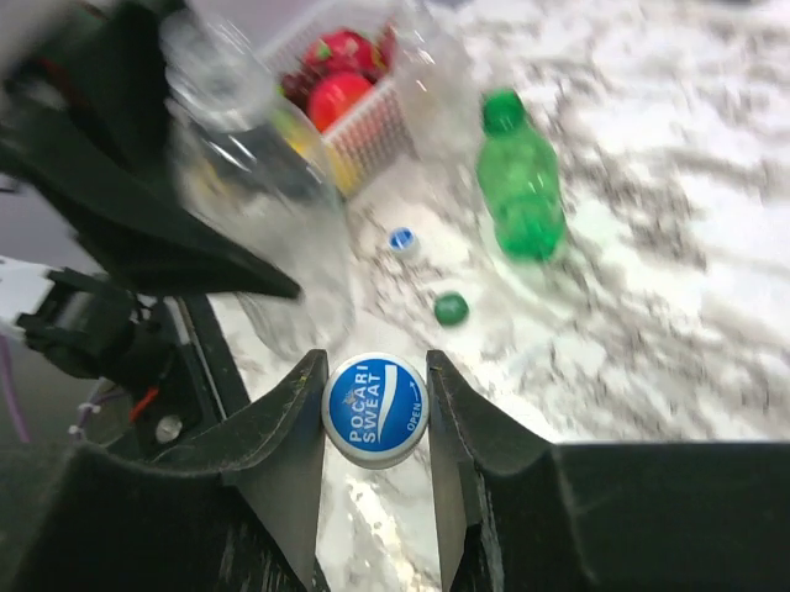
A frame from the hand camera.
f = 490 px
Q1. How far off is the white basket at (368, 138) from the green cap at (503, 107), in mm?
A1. 234

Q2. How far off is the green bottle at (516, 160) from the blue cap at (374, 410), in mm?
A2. 271

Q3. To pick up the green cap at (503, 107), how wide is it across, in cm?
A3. 2.7

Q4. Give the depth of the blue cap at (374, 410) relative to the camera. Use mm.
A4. 124

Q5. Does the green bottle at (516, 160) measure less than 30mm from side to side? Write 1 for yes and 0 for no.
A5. 0

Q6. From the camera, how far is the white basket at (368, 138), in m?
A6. 0.532

